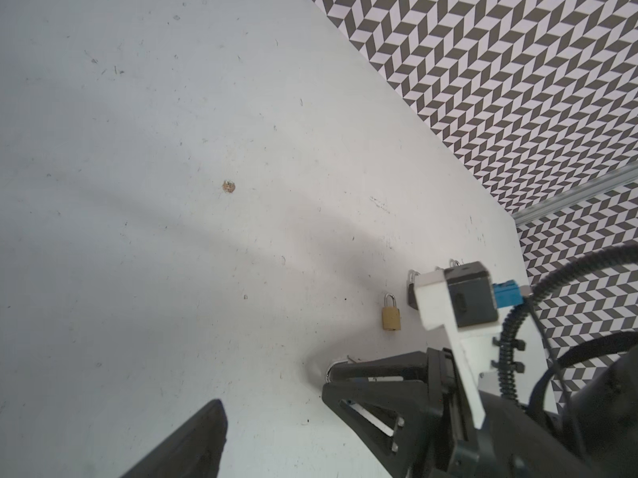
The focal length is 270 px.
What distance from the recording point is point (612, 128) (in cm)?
54.1

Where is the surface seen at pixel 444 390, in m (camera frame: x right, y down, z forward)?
(0.081, 0.092, 0.159)

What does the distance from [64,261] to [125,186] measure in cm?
5.7

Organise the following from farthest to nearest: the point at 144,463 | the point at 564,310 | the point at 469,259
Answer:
the point at 564,310, the point at 469,259, the point at 144,463

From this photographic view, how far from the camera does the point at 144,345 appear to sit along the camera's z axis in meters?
0.176

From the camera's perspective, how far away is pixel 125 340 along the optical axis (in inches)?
6.79

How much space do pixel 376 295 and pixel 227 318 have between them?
17.0 centimetres

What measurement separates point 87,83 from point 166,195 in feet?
0.276

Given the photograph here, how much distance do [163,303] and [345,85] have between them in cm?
39.2

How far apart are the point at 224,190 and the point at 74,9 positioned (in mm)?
149

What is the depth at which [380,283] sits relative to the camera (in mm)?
321

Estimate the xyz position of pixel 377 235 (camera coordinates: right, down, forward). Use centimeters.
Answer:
(8.2, -0.3, 35.2)

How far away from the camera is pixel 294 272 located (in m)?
0.257

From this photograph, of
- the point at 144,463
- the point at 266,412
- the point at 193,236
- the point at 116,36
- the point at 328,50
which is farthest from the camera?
the point at 328,50

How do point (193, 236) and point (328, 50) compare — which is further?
point (328, 50)

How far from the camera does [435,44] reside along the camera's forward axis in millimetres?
493

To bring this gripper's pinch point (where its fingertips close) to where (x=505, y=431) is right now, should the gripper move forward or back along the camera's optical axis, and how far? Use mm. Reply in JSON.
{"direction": "back", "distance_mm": 21}

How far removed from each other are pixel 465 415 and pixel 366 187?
28.7cm

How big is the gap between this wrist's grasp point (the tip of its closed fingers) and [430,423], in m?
0.088

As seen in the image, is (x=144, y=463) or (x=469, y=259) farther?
(x=469, y=259)

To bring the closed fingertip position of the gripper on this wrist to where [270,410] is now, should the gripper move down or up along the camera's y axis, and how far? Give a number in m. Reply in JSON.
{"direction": "down", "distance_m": 0.063}

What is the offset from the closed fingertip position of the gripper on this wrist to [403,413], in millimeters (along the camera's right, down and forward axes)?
(40, 43, 65)

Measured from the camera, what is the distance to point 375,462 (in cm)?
22.8

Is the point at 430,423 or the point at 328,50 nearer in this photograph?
the point at 430,423

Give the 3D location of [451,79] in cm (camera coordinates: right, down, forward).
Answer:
(26.8, -29.7, 53.1)

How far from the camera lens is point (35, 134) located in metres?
0.192

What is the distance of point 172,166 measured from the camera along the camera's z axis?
0.755 feet
